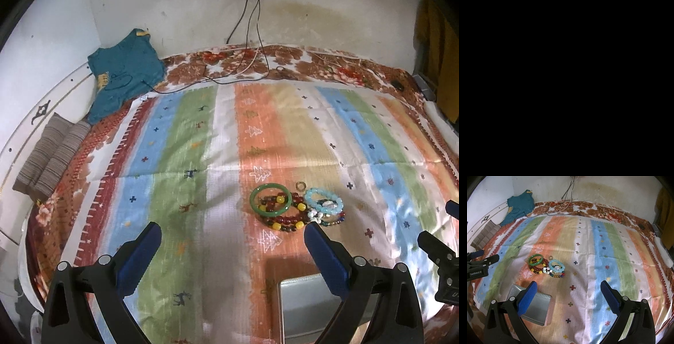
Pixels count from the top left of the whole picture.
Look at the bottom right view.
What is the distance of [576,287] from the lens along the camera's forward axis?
25.8 cm

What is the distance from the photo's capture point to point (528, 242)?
40.0 centimetres

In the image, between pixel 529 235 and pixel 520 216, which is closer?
pixel 529 235

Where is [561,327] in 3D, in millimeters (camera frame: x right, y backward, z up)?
(-28, -174, -203)

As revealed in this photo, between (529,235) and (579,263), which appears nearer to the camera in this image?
(579,263)

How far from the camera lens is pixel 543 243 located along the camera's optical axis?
1.310ft

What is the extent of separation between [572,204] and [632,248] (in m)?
0.75

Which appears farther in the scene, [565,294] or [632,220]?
[632,220]

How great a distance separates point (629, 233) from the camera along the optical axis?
20.30 inches

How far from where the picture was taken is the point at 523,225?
1.740 feet

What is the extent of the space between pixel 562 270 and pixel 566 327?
20.3 centimetres

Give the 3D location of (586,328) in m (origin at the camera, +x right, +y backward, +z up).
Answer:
(0.050, -0.171, -0.204)

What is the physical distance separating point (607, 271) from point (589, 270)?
77 millimetres

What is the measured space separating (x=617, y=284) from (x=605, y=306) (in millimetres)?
108

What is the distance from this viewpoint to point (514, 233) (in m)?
0.47

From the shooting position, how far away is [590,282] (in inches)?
10.77

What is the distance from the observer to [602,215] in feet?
2.11
